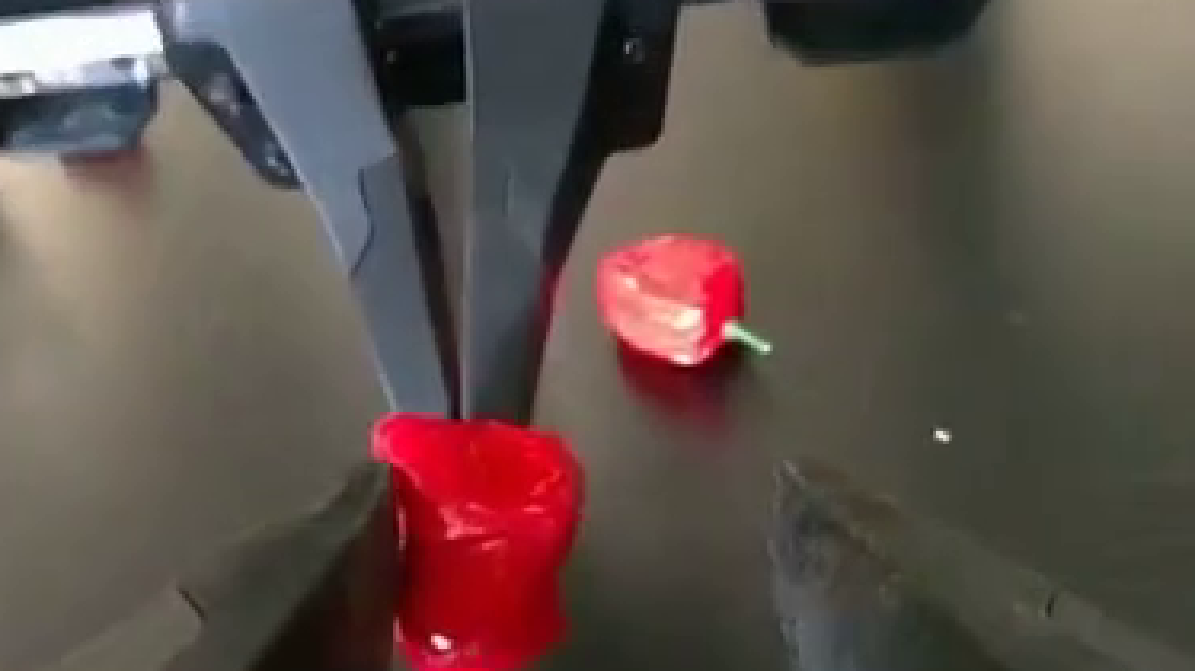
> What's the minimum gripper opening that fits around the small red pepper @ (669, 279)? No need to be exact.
about 3 cm
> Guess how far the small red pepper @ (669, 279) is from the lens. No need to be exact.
about 25 cm
